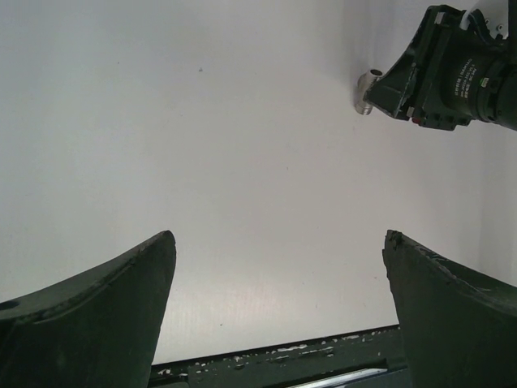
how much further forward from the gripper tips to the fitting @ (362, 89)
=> Still 28.7 centimetres.
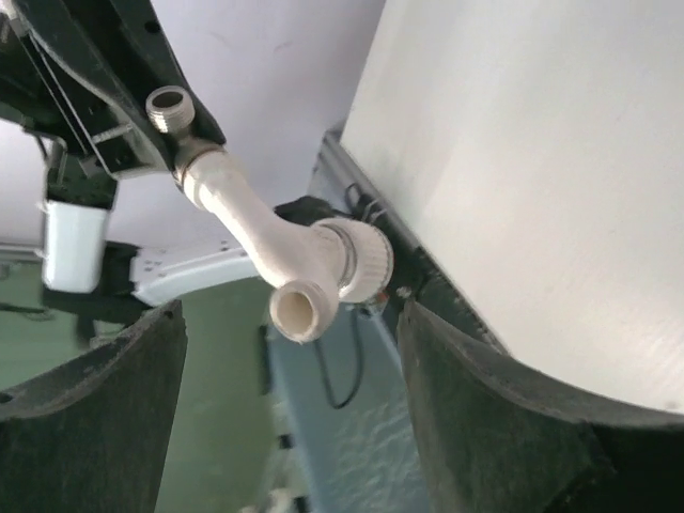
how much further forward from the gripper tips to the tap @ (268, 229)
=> Still 2.8 centimetres.
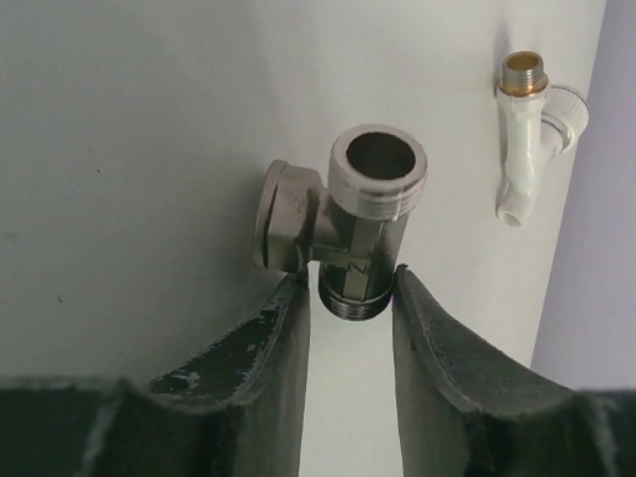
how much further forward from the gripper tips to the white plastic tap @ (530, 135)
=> Still 14.1 centimetres.
